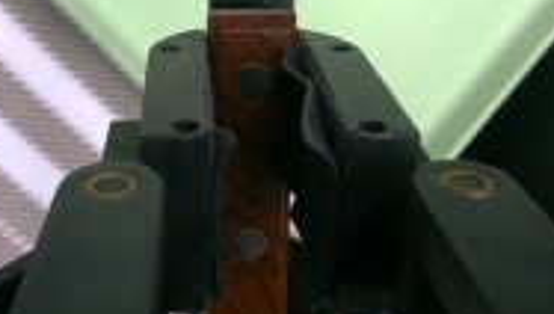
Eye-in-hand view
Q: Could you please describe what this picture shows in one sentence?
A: A dark gripper with padded jaws is closed around a brown, wood-like piece with round metal rivets, with a pale green surface and a striped textile-like area behind it.
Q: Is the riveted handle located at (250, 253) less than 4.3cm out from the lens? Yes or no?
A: No
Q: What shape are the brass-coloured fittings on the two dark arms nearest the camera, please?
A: Round, ring-like
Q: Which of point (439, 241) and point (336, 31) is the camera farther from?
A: point (336, 31)
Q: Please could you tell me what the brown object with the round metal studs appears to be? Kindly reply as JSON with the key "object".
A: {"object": "riveted wooden handle"}
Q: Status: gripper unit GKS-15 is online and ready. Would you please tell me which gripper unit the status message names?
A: The status message names gripper unit GKS-15.
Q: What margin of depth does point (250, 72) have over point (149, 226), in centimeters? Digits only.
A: 3.0
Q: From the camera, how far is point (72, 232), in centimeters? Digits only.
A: 6.6
